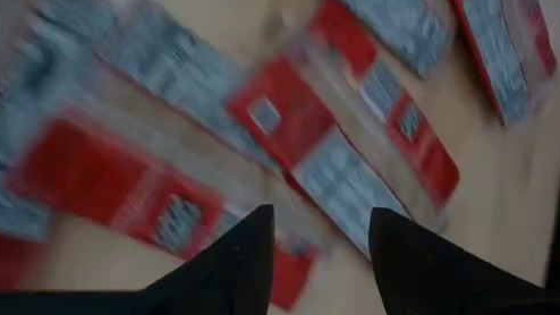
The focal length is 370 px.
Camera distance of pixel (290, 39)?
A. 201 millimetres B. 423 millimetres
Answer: A
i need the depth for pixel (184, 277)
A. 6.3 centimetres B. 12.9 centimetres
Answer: A
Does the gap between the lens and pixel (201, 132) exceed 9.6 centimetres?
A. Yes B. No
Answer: A
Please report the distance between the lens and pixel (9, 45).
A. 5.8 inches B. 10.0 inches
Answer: A
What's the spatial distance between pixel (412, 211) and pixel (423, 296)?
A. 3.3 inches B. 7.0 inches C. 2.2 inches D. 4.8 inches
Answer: B
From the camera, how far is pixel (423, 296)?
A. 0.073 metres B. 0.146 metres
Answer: A
